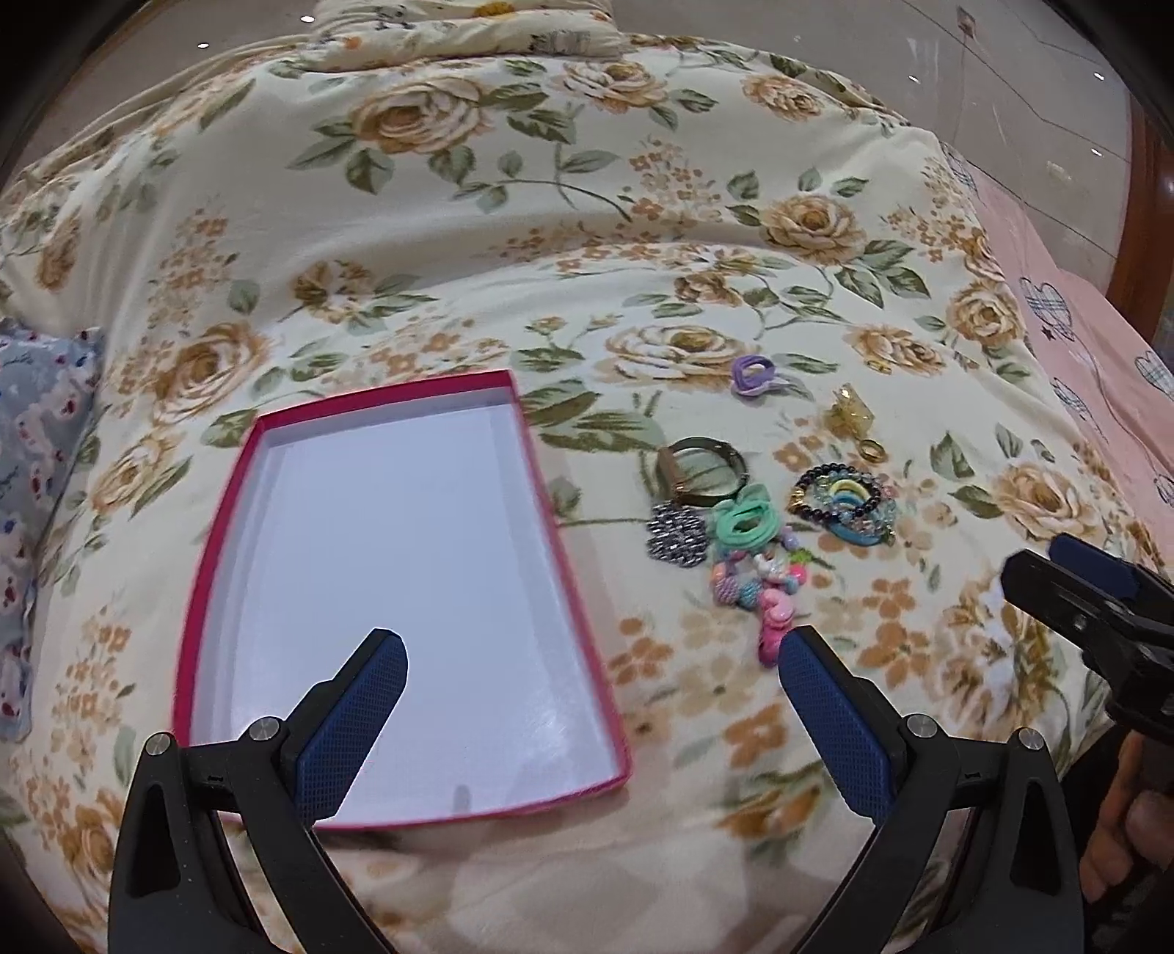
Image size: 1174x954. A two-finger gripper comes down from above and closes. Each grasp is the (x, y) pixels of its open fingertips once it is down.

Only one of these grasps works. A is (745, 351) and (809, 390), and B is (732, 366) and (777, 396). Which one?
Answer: B

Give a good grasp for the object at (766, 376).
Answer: [[726, 363], [780, 401]]

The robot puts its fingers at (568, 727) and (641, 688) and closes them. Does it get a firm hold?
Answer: Yes

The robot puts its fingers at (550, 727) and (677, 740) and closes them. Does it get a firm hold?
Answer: Yes

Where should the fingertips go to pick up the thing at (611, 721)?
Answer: [[544, 627], [625, 647]]

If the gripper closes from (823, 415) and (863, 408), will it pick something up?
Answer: Yes

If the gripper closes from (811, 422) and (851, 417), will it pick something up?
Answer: No

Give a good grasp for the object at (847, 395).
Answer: [[825, 389], [869, 443]]

